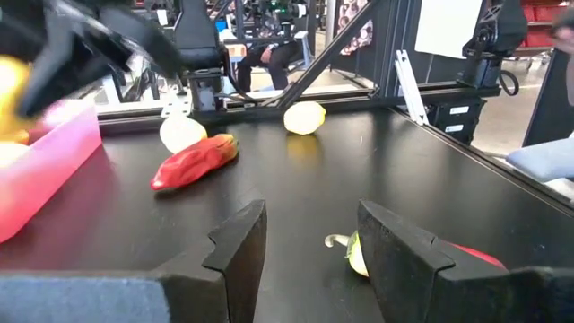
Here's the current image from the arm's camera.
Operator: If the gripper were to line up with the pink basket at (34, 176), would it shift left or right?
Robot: Left.
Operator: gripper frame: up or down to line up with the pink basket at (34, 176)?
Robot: Down.
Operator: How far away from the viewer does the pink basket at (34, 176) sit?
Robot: 30.5 cm.
